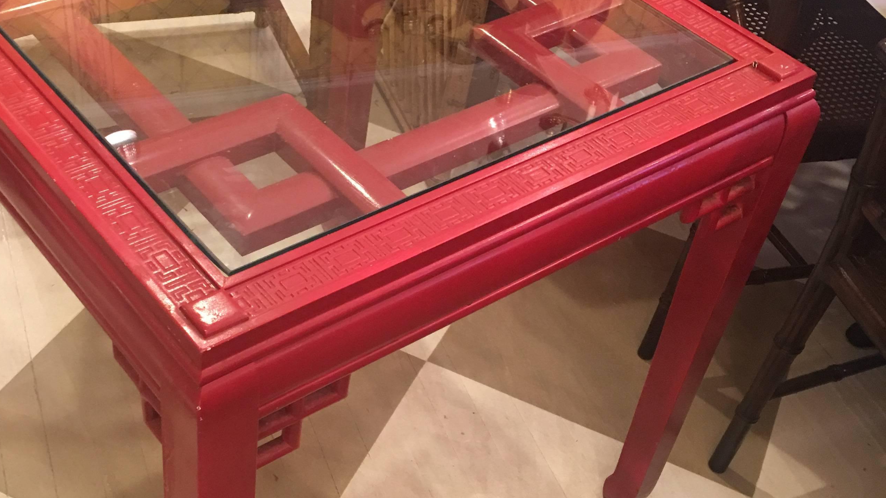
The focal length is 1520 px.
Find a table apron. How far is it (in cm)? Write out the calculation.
Location: (495, 267)
Opposite edges: (205, 377), (811, 95)
Apparent span = √((811 − 205)² + (377 − 95)²) = 668 px
Physical span ≈ 70.6 cm
Depth = focal length × physical span / apparent span = 1520 × 70.6 / 668 = 160.6 cm
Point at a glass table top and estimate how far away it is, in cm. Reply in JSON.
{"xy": [304, 32], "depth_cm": 181.5}
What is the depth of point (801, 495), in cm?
240.2
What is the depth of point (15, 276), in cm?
260.2
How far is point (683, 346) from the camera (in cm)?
209.0
